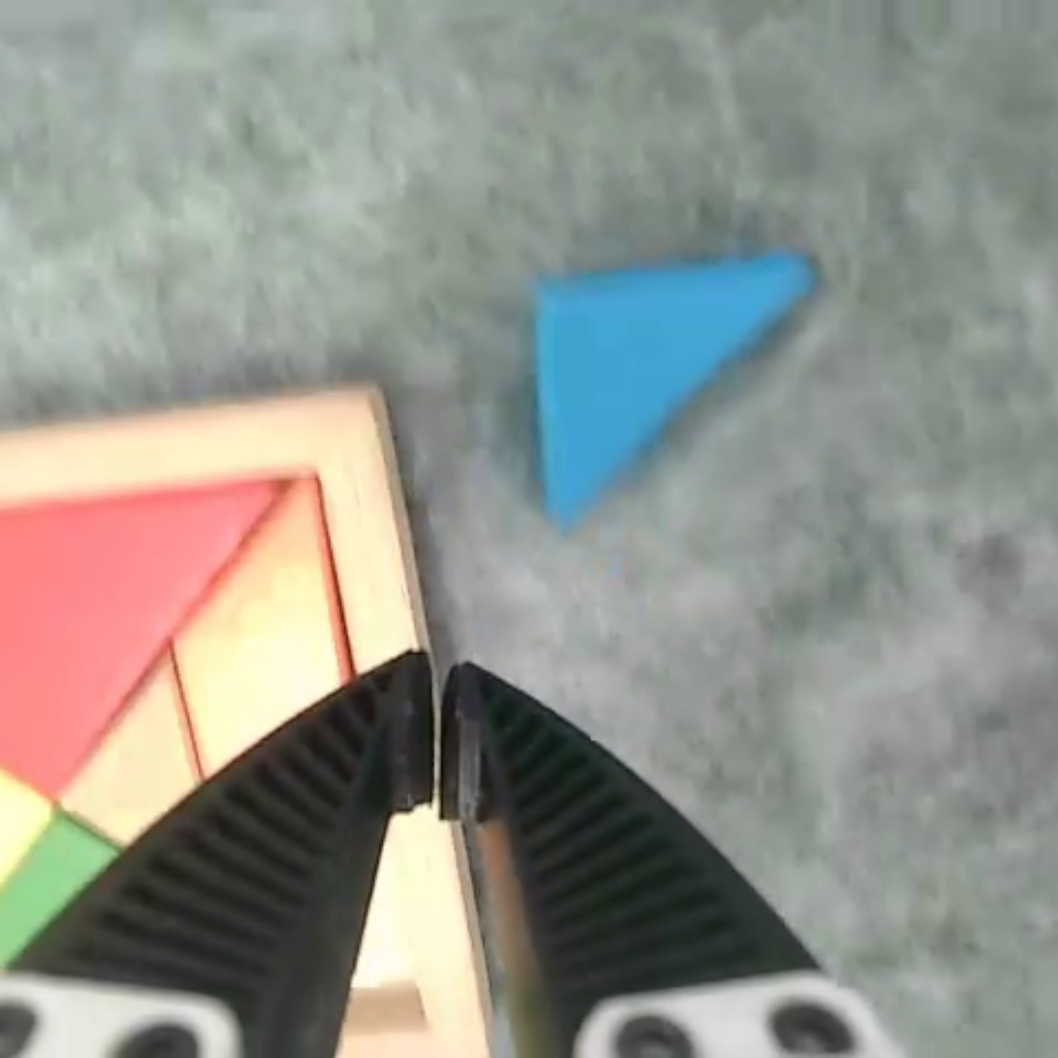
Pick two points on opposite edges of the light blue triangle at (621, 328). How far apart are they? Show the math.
True size ≈ 2.3 cm
Opposite edges: (572, 277), (689, 398)
Apparent size = √((689 − 572)² + (398 − 277)²) = 168 px
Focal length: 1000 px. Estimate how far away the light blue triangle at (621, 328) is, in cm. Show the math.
Distance = focal length × true size / apparent size = 1000 × 2.3 / 168 = 13.7 cm
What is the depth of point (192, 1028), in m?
0.07
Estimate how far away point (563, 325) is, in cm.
13.8
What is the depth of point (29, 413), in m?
0.16
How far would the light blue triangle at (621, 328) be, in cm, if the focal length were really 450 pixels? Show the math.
Distance = focal length × true size / apparent size = 450 × 2.3 / 168 = 6.2 cm
